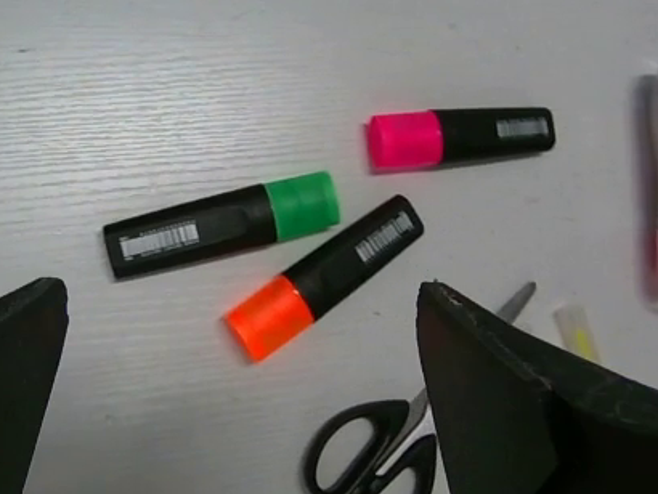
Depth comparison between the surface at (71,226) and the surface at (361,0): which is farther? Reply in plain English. In this photo, of the surface at (71,226) and the surface at (361,0), the more distant one is the surface at (361,0).
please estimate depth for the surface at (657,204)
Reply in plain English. Judging by eye, the surface at (657,204) is 37.9 cm from the camera.
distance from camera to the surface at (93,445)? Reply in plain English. Measured from the camera, the surface at (93,445) is 26.0 cm away.
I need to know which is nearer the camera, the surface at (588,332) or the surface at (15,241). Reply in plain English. Depth-wise, of the surface at (588,332) and the surface at (15,241), the nearer is the surface at (15,241).
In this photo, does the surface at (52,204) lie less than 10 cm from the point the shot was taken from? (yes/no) no
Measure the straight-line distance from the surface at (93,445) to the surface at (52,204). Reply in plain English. Measured point to point, the surface at (93,445) and the surface at (52,204) are 10.4 cm apart.
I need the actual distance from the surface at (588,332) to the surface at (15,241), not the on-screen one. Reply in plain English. In the real scene, the surface at (588,332) and the surface at (15,241) are separated by 29.1 cm, point to point.
